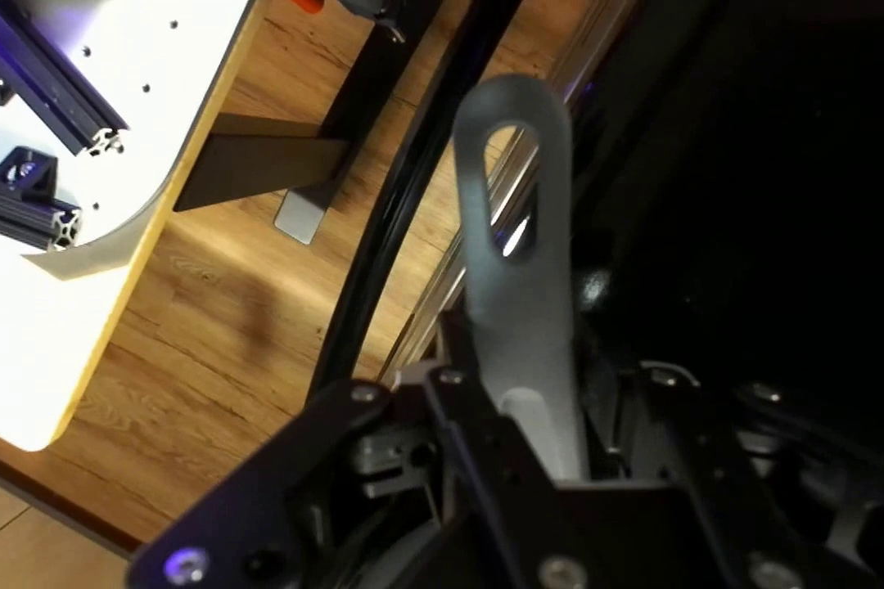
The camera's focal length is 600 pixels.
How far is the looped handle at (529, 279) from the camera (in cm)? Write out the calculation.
True size ≈ 3.0 cm
Edges: (464, 283), (571, 277)
Apparent size = √((571 − 464)² + (283 − 277)²) = 107 px
Distance = focal length × true size / apparent size = 600 × 3.0 / 107 = 16.8 cm
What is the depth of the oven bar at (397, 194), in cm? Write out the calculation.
True size ≈ 2.3 cm
Edges: (381, 187), (419, 204)
Apparent size = √((419 − 381)² + (204 − 187)²) = 42 px
Distance = focal length × true size / apparent size = 600 × 2.3 / 42 = 32.9 cm
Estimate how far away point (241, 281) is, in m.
1.235
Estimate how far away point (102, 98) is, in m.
0.356
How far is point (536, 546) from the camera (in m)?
0.073
